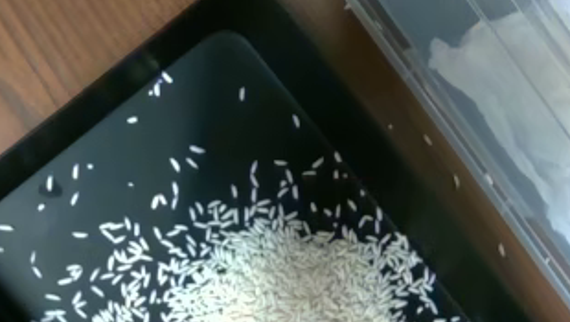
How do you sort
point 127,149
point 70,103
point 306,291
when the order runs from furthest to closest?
1. point 306,291
2. point 127,149
3. point 70,103

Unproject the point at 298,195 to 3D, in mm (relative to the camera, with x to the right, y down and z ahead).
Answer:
(6, 17, 290)

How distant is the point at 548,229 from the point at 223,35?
0.19 metres

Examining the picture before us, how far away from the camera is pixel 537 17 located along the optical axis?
215 millimetres

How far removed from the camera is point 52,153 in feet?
0.85

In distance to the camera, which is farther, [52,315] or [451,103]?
[451,103]

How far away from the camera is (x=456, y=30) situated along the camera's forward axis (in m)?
0.27

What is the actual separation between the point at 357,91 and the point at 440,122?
4.5cm

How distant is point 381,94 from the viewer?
12.04 inches

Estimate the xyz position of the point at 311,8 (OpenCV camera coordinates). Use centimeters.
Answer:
(1.2, -7.5, 29.8)

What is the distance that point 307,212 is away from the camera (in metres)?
0.29

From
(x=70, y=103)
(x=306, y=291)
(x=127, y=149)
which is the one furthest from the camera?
(x=306, y=291)

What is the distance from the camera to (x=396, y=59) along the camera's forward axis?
1.003 feet

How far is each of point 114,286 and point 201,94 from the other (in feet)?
0.32

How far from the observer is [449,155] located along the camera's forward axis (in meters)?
0.31

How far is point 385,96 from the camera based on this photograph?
1.005 ft

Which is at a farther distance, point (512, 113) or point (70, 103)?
point (512, 113)

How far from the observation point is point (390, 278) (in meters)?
0.30

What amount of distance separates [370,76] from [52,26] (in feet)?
0.51

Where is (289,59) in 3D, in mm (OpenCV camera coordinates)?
(1, -47, 280)

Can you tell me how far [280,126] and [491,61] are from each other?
0.313ft

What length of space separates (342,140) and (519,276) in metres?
0.12
